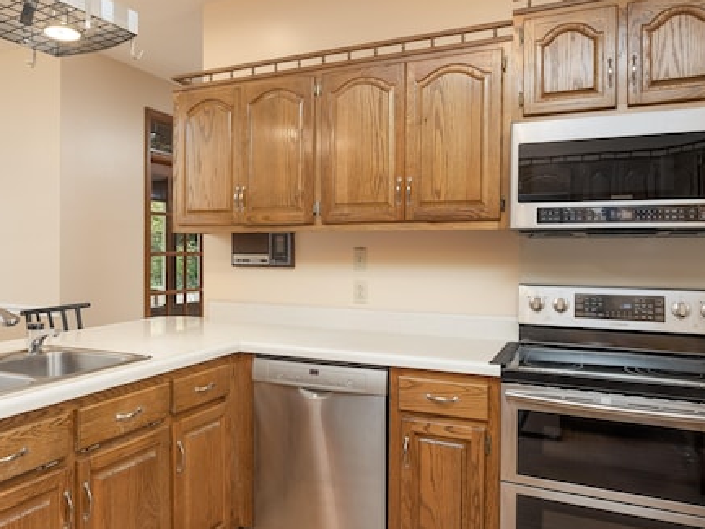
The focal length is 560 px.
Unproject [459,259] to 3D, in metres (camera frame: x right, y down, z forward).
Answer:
(0.50, -0.02, 2.68)

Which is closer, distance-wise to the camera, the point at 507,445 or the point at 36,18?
the point at 36,18

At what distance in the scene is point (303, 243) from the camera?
3004 mm

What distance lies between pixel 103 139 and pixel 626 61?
11.3ft

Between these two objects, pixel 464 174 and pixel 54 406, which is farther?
pixel 464 174

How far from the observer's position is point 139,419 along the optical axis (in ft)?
6.20

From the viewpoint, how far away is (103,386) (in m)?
1.72

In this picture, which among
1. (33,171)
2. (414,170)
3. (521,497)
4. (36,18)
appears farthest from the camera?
(33,171)

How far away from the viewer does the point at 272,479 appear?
2.39 meters

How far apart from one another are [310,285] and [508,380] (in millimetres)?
1285

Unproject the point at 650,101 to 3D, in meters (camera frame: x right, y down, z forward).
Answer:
(1.04, -0.57, 2.06)

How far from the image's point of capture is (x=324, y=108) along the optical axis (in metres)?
2.57

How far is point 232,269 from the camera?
10.4ft

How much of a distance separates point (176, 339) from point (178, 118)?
1.20 m

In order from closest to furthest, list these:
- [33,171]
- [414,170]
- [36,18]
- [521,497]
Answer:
1. [36,18]
2. [521,497]
3. [414,170]
4. [33,171]

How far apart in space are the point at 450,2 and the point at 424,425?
1.93 m

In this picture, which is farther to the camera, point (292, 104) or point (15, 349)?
point (292, 104)

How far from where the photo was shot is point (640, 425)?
73.6 inches

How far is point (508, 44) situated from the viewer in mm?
2265

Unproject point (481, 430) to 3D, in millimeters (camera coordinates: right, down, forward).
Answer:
(453, 591, 2056)

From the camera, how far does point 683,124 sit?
1.98 m

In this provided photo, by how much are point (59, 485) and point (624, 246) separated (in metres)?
2.24

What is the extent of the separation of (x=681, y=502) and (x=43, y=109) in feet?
13.4
